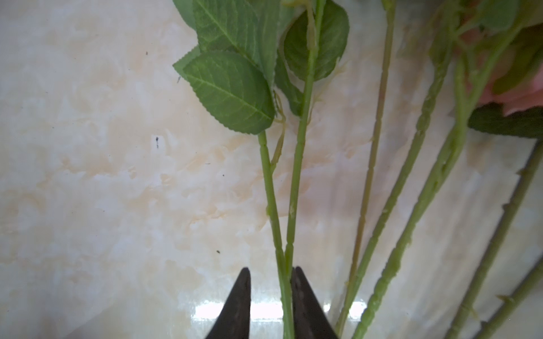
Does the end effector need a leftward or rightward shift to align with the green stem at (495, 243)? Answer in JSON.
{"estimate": "right"}
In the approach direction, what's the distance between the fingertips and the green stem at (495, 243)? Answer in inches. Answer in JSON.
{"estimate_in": 0.9}
